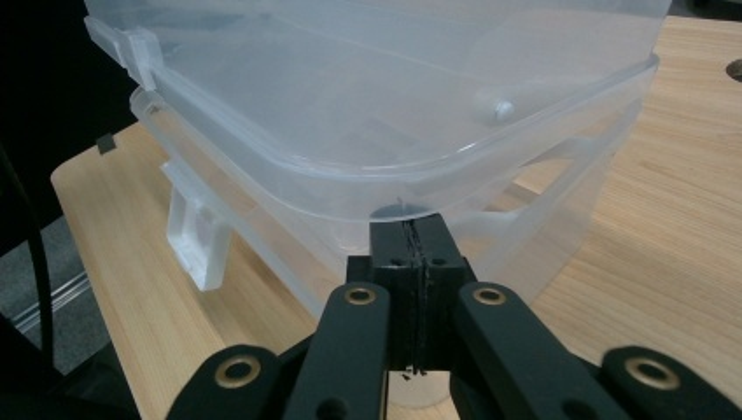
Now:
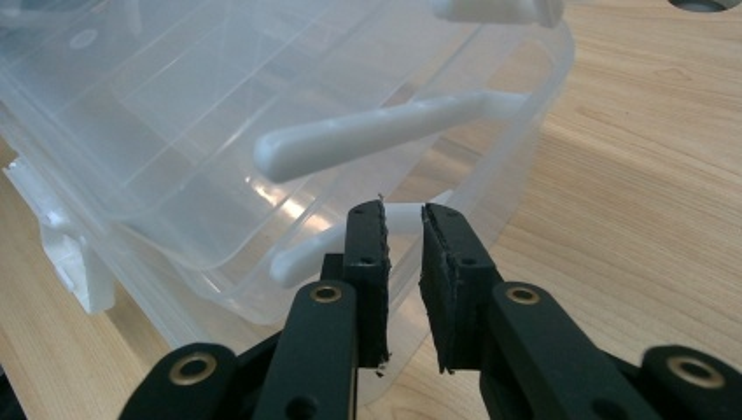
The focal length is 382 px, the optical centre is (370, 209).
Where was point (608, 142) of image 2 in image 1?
[672, 193]
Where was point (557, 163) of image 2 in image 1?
[621, 208]
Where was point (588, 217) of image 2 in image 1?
[654, 257]
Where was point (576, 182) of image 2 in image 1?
[641, 226]
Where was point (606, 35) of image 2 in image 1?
[668, 102]
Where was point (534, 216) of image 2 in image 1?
[599, 252]
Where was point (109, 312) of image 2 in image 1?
[203, 302]
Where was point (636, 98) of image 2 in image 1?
[699, 157]
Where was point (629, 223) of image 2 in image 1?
[696, 265]
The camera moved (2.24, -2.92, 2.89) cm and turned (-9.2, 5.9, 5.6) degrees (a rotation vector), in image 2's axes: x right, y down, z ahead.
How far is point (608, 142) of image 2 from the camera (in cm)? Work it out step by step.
Same point in image 1: (672, 193)
Lens distortion: small
Without the rotation = (672, 193) rotated by (9.2, -5.9, -5.6) degrees = (613, 108)
Disparity in y = 108 - 142 = -34 px
Pixels from centre = 108 - 209 = -101 px
Depth = (focal length × move down - pixels from centre × move ahead) / disparity = (382 × (-2.92) - (-101) × 2.89) / (-34) = (-1115.44 - (-291.89)) / (-34) = -823.55 / (-34) = 24.2 cm
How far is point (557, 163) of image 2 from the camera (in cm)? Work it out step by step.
Same point in image 1: (621, 208)
Lens distortion: small
Without the rotation = (621, 208) rotated by (9.2, -5.9, -5.6) degrees = (568, 126)
Disparity in y = 126 - 163 = -37 px
Pixels from centre = 126 - 209 = -83 px
Depth = (focal length × move down - pixels from centre × move ahead) / disparity = (382 × (-2.92) - (-83) × 2.89) / (-37) = (-1115.44 - (-239.87)) / (-37) = -875.57 / (-37) = 23.7 cm
